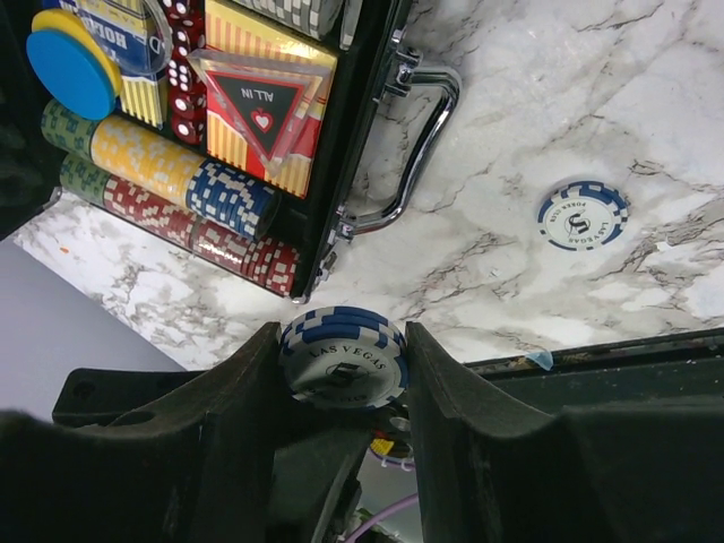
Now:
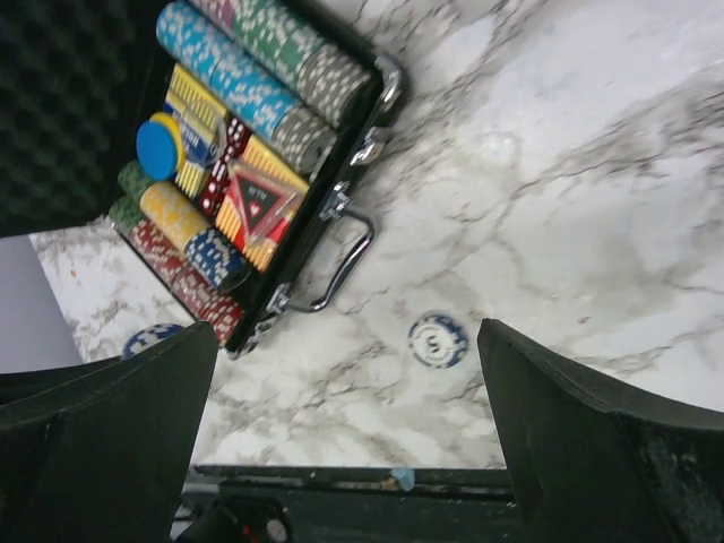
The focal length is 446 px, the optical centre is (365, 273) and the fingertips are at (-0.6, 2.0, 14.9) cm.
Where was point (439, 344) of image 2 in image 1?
[589, 221]
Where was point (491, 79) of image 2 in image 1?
out of view
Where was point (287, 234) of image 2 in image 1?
[329, 139]
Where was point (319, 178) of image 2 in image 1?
[359, 38]
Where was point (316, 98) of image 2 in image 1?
out of view
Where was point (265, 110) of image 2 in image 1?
out of view
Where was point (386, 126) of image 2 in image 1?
out of view
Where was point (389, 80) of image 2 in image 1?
out of view
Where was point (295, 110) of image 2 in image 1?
out of view
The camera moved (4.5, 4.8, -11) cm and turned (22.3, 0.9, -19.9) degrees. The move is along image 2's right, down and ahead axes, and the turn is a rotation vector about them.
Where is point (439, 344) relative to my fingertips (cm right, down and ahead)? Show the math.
Match in image 1: (589, 221)
Lens distortion: small
Corrected for the turn = (589, 221) rotated by (-22.3, -0.9, 19.9) degrees = (568, 479)
Shift in y = 479 − 344 = 135 px
Pixels from centre = 479 − 273 = 206 px
Depth = (focal length × move down − pixels from centre × move ahead) / shift = (446 × 4.8 − 206 × (-11)) / 135 = (2140.8 − (-2266)) / 135 = 4406.8 / 135 = 32.6 cm
Right of the camera = (x − centre x) × depth / focal length = (439 − 365) × 32.6 / 446 = 5.4 cm
Down from the camera = (y − centre y) × depth / focal length = (344 − 273) × 32.6 / 446 = 5.2 cm
Offset = (right, down, depth) − fingertips = (5.4, 5.2, 32.6) − (-0.6, 2.0, 14.9) = (6.0, 3.2, 17.7) cm
Between the fingers? no
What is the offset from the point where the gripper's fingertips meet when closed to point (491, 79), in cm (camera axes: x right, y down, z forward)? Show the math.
Match in image 1: out of view, so can't triangulate
Depth ≈ 27.0 cm
Right of the camera ≈ 7.7 cm
Down from the camera ≈ -11.9 cm
Offset = (right, down, depth) − fingertips = (7.7, -11.9, 27.0) − (-0.6, 2.0, 14.9) = (8.3, -13.9, 12.1) cm
Between the fingers? no
